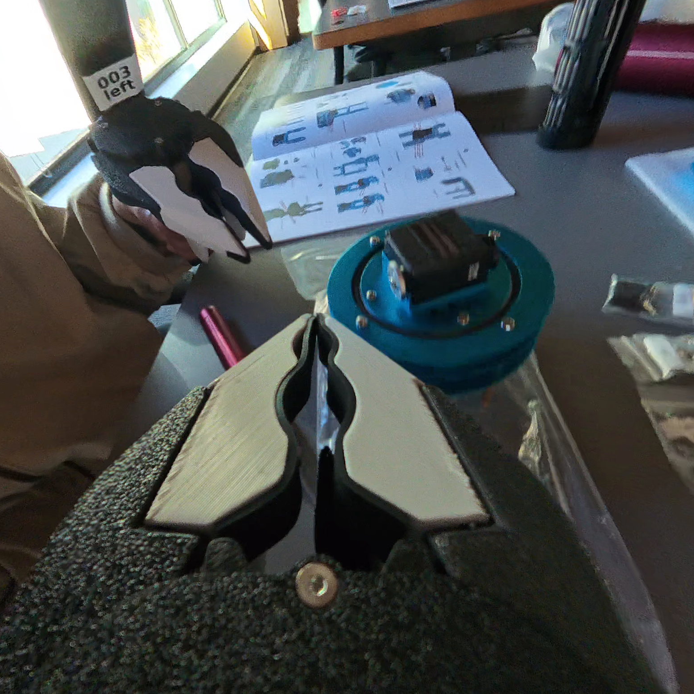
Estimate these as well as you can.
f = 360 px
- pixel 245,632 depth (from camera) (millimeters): 45
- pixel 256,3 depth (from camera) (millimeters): 3904
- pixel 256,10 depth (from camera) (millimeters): 3917
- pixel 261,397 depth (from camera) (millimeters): 89
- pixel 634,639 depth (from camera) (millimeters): 160
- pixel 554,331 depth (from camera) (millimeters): 266
